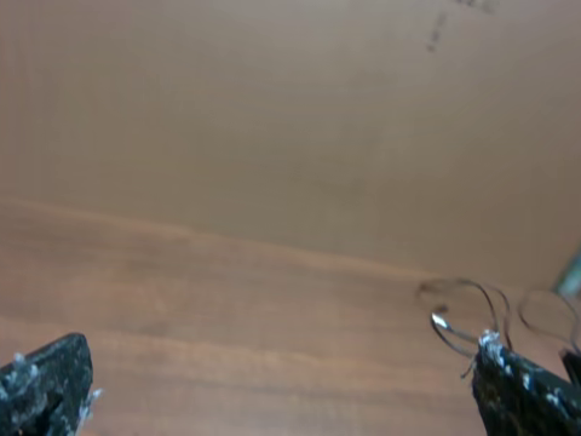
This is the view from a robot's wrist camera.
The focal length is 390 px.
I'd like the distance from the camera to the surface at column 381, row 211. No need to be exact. The camera is 98cm from the surface at column 381, row 211.
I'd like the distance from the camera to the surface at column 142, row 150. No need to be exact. The camera is 85cm from the surface at column 142, row 150.
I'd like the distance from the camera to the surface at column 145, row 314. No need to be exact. The camera is 64cm from the surface at column 145, row 314.
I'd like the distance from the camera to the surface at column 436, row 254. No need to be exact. The camera is 105cm from the surface at column 436, row 254.
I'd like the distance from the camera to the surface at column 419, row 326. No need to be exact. The camera is 81cm from the surface at column 419, row 326.
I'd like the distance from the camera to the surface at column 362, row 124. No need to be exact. The camera is 88cm from the surface at column 362, row 124.
